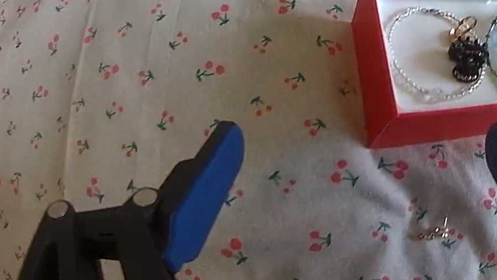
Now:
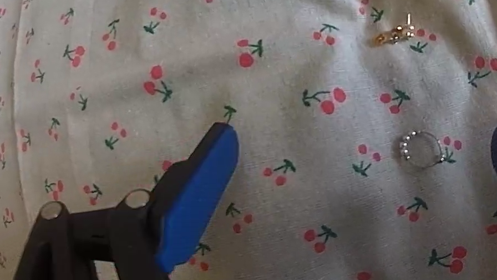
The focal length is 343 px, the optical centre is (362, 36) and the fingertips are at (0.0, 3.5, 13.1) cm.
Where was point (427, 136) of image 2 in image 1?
out of view
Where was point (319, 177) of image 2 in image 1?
out of view
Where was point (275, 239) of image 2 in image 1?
out of view
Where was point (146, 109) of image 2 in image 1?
[220, 266]
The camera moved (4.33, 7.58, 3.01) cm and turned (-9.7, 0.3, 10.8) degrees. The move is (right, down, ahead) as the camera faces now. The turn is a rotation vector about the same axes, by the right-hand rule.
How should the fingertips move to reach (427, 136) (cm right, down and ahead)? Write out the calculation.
Same point in image 1: out of view, so can't triangulate
Depth ≈ 13.9 cm
Right of the camera ≈ 2.8 cm
Down from the camera ≈ 4.2 cm
From the fingertips = (right, down, depth) − fingertips = (2.8, 4.2, 13.9) − (0.0, 3.5, 13.1) = (2.8, 0.7, 0.8) cm
Is that point where the fingertips would close? maybe
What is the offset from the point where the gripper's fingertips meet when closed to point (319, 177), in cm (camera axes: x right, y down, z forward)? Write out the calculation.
Same point in image 1: out of view, so can't triangulate
Depth ≈ 12.4 cm
Right of the camera ≈ -1.7 cm
Down from the camera ≈ 5.5 cm
From the fingertips = (right, down, depth) − fingertips = (-1.7, 5.5, 12.4) − (0.0, 3.5, 13.1) = (-1.7, 2.0, -0.7) cm
Is that point where the fingertips would close? maybe
